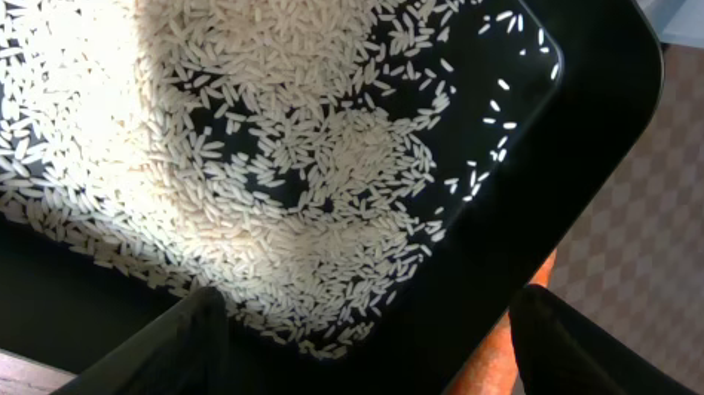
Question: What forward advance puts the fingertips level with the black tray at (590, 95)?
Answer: 11.5 cm

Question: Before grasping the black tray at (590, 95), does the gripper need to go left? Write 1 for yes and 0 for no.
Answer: 0

